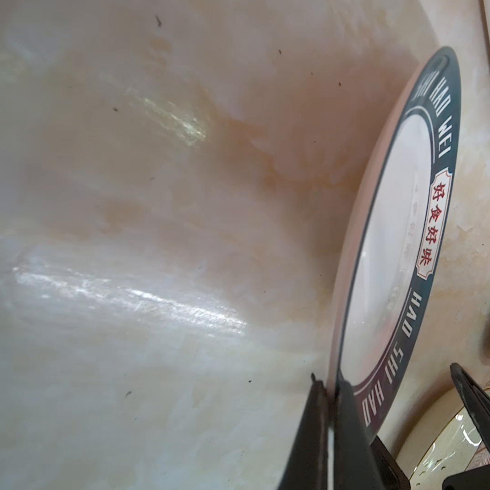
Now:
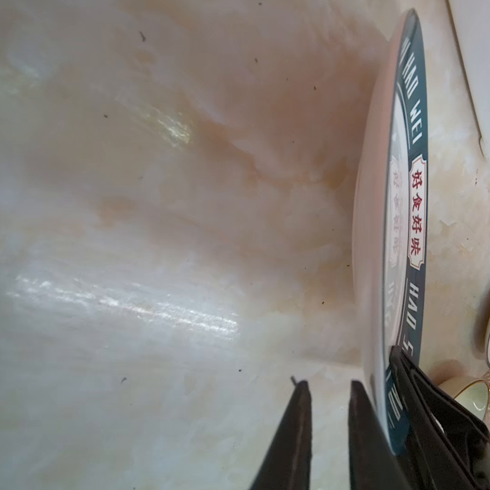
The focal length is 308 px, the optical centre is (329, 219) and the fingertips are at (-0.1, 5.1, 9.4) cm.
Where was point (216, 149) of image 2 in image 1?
[234, 148]
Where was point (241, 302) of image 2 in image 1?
[253, 310]
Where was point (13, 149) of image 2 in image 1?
[10, 145]
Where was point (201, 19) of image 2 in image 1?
[222, 4]
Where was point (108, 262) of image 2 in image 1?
[115, 270]
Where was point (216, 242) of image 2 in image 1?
[230, 248]
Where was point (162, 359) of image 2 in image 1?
[170, 371]
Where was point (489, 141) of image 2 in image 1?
out of view
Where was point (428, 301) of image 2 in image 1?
[436, 309]
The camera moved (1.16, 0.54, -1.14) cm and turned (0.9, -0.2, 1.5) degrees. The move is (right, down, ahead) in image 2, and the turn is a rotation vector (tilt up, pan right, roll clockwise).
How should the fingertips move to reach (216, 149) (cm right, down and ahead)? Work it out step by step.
Match in image 1: (234, 148)
Lens distortion: small
Corrected for the turn = (234, 148) rotated by (-0.9, 0.2, -1.5) degrees = (234, 156)
Shift in x = 234 - 216 = 18 px
Pixels from centre = 234 - 329 = -95 px
Depth = (focal length × move right - pixels from centre × move ahead) / shift = (308 × 1.16 - (-95) × (-1.14)) / 18 = (357.28 - 108.3) / 18 = 248.98 / 18 = 13.8 cm
Right of the camera ≈ -5.0 cm
Down from the camera ≈ -2.9 cm
Offset = (right, down, depth) - fingertips = (-5.0, -2.9, 13.8) - (-0.1, 5.1, 9.4) = (-4.9, -8.0, 4.4) cm
If I closed now, would that point be between the fingertips? no
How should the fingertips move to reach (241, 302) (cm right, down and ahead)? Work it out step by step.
Match in image 1: (253, 310)
Lens distortion: small
Corrected for the turn = (253, 310) rotated by (-0.9, 0.2, -1.5) degrees = (256, 317)
Shift in x = 256 - 241 = 15 px
Pixels from centre = 256 - 329 = -73 px
Depth = (focal length × move right - pixels from centre × move ahead) / shift = (308 × 1.16 - (-73) × (-1.14)) / 15 = (357.28 - 83.22) / 15 = 274.06 / 15 = 18.3 cm
Right of the camera ≈ -5.2 cm
Down from the camera ≈ 4.6 cm
Offset = (right, down, depth) - fingertips = (-5.2, 4.6, 18.3) - (-0.1, 5.1, 9.4) = (-5.1, -0.5, 8.9) cm
If I closed now, would that point be between the fingertips? no
